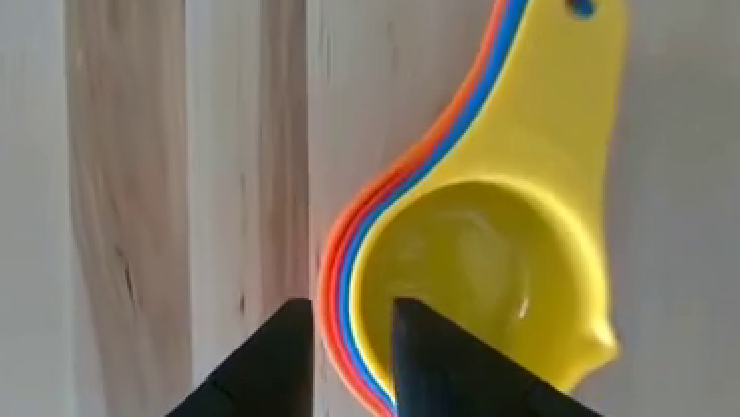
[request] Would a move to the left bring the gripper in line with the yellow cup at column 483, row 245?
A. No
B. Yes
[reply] A
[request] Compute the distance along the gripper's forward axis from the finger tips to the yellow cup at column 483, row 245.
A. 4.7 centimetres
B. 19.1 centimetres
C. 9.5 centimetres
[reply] C
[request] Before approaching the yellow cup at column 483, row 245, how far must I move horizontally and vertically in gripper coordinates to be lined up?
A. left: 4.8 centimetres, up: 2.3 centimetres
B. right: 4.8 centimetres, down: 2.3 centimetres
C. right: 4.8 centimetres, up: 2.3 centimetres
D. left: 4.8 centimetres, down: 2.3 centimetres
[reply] B
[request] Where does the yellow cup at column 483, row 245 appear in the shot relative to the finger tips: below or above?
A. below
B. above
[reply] B
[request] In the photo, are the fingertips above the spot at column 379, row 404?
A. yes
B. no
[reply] A
